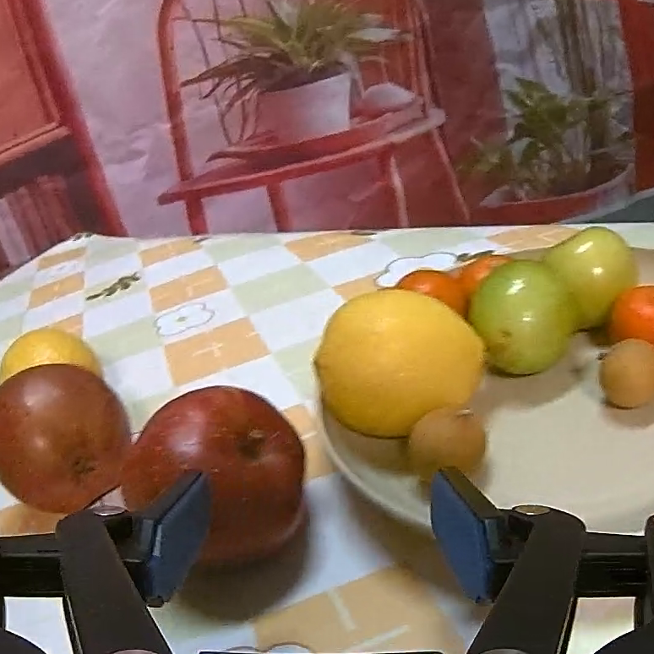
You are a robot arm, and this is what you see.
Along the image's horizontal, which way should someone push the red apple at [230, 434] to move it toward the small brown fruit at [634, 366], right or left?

right

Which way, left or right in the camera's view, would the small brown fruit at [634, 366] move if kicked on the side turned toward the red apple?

right

